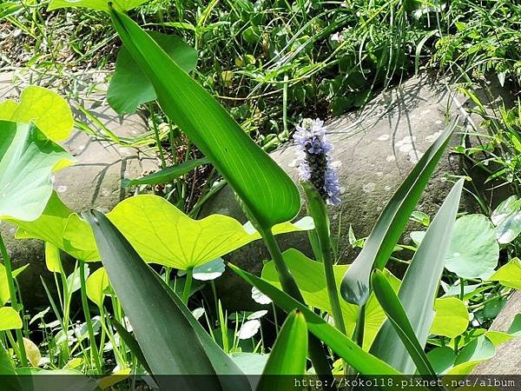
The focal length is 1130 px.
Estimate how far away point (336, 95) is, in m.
1.151
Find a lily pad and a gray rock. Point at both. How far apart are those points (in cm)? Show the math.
Lily pad: at (136, 80), depth ≈ 92.4 cm
Gray rock: at (362, 173), depth ≈ 100.3 cm
Difference across the image ≈ 20.6 cm
Depth difference = 100.3 - 92.4 = 7.9 cm
Distance = √(difference across the image² + depth difference²) = √(20.6² + 7.9²) = 22.1 cm
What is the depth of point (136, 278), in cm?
44.7
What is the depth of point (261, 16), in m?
1.222
